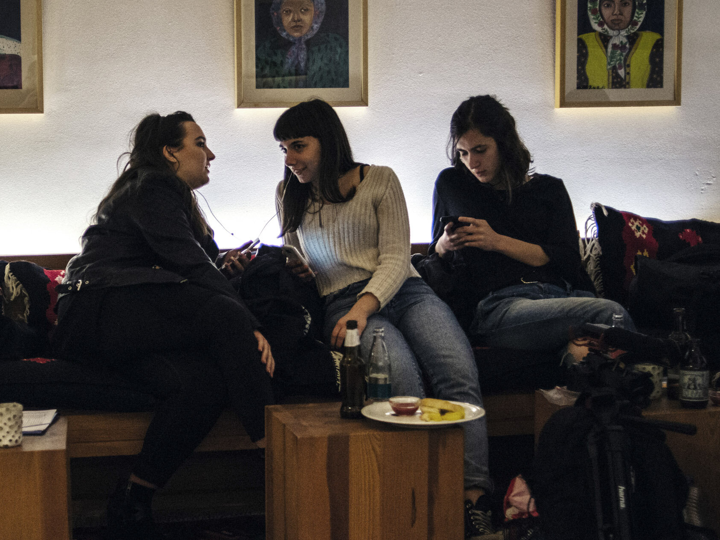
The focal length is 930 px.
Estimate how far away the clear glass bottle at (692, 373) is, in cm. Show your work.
Edges: (695, 338), (692, 408)
Actual span ≈ 17.2 cm
Span in pixels = √((695 − 692)² + (408 − 338)²) = 70 px
Depth = focal length × actual span / span in pixels = 930 × 17.2 / 70 = 228.5 cm
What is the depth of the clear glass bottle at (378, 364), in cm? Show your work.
Edges: (379, 327), (378, 400)
Actual span ≈ 18.0 cm
Span in pixels = √((379 − 378)² + (400 − 327)²) = 73 px
Depth = focal length × actual span / span in pixels = 930 × 18.0 / 73 = 229.3 cm
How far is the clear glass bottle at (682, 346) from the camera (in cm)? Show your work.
Edges: (682, 307), (676, 398)
Actual span ≈ 23.8 cm
Span in pixels = √((682 − 676)² + (398 − 307)²) = 91 px
Depth = focal length × actual span / span in pixels = 930 × 23.8 / 91 = 243.2 cm
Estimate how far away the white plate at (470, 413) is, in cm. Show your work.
Edges: (361, 413), (484, 414)
Actual span ≈ 26.9 cm
Span in pixels = √((484 − 361)² + (414 − 413)²) = 123 px
Depth = focal length × actual span / span in pixels = 930 × 26.9 / 123 = 203.4 cm
